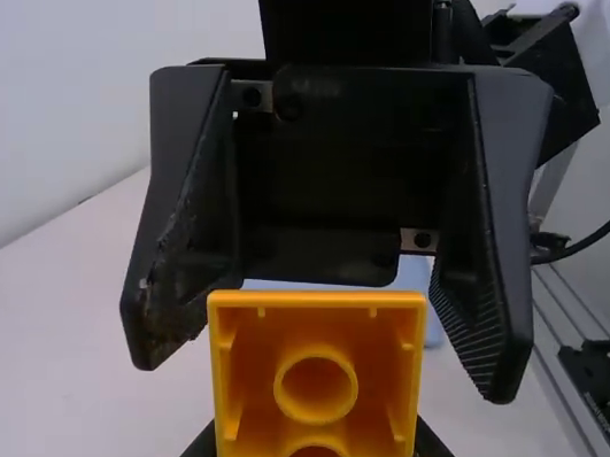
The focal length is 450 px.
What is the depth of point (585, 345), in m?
0.518
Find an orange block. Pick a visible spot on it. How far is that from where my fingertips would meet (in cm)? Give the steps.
Where the fingertips would meet: at (314, 436), depth ≈ 9.5 cm
Orange block: at (316, 368), depth ≈ 7.2 cm
Ahead = object depth - fingertip depth = 7.2 - 9.5 = -2.3 cm
Right of the fingertips ≈ 0.0 cm
Down from the fingertips ≈ -1.9 cm
Distance = √(ahead² + right² + down²) = √((-2.3)² + 0.0² + (-1.9)²) = 3.0 cm
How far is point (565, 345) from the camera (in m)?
0.538
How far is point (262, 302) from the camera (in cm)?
6.5
